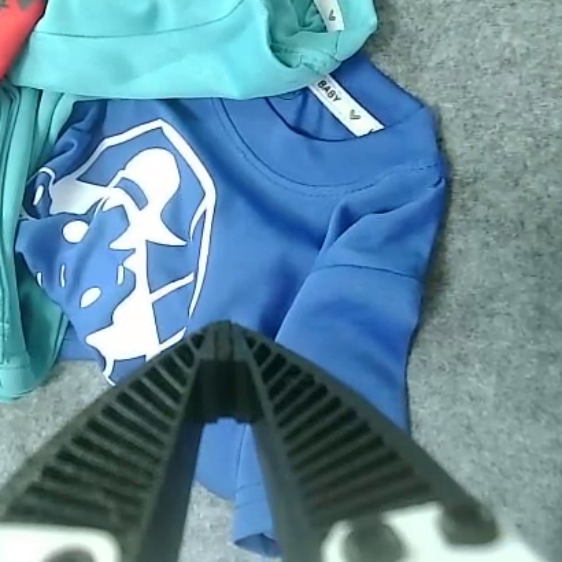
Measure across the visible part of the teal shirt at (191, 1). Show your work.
True size ≈ 14.0 cm
Edge pixels: (50, 1), (372, 1)
Apparent size = 372 - 50 = 322 px
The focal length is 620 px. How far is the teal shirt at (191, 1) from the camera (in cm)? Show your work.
Depth = focal length · true size / apparent size = 620 · 14.0 / 322 = 27.0 cm
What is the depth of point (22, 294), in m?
0.288
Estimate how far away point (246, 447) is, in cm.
23.9
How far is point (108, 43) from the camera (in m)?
0.278
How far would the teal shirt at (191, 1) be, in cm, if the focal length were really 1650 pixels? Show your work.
Depth = focal length · true size / apparent size = 1650 · 14.0 / 322 = 71.7 cm
